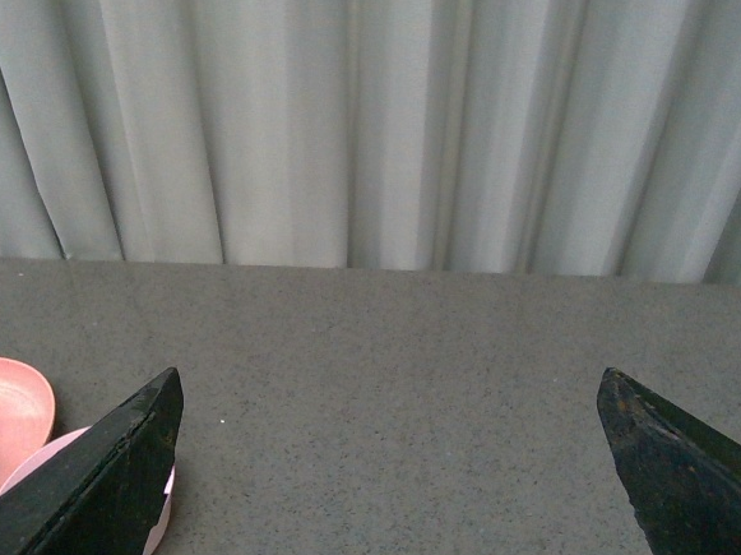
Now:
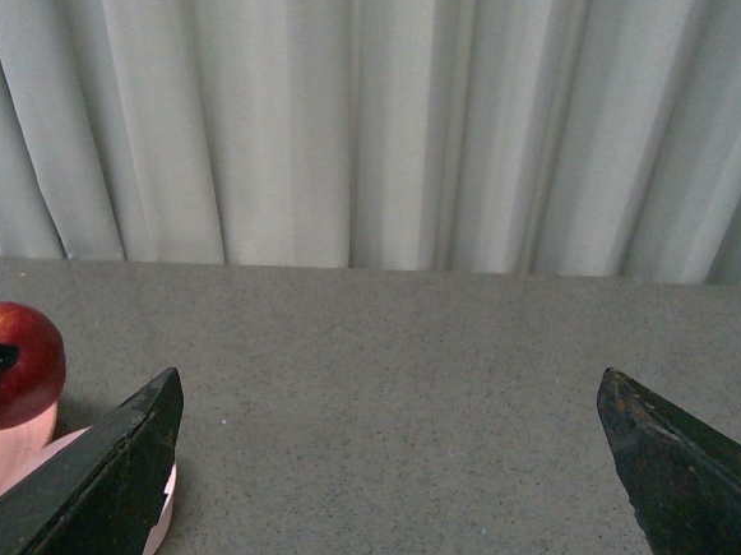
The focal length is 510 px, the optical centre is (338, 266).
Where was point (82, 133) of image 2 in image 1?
[80, 133]
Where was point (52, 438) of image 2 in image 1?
[51, 438]
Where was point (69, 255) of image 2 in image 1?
[67, 256]
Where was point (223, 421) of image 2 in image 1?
[222, 421]
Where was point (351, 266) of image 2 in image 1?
[349, 265]
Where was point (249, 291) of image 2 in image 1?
[247, 291]
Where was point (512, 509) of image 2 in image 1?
[509, 508]
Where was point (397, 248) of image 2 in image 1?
[395, 248]
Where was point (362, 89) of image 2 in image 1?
[360, 90]
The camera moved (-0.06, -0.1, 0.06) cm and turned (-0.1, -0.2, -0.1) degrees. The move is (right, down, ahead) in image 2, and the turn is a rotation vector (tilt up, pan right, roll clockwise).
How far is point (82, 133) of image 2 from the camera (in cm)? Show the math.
Match in image 1: (80, 133)
Lens distortion: small
Corrected for the turn = (80, 133) rotated by (0.1, 0.2, 0.1) degrees = (82, 132)
Parallax in y = 132 - 133 = -1 px, too small to triangulate
Depth by eye ≈ 61.0 cm
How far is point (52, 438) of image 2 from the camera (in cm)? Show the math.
Match in image 1: (51, 438)
Lens distortion: small
Corrected for the turn = (51, 438) rotated by (0.1, 0.2, 0.1) degrees = (53, 436)
Parallax in y = 436 - 438 = -2 px, too small to triangulate
Depth by eye ≈ 45.1 cm
